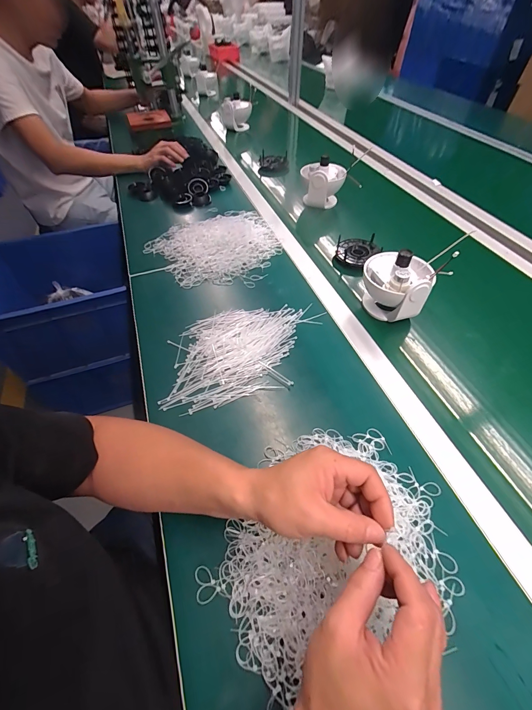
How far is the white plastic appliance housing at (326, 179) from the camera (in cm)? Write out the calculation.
Edges: (323, 155), (323, 209)
Physical size: about 14.2 cm
Apparent size = 209 - 155 = 54 px
Focal length: about 310 px
Depth = focal length * physical size / apparent size = 310 * 14.2 / 54 = 81.5 cm
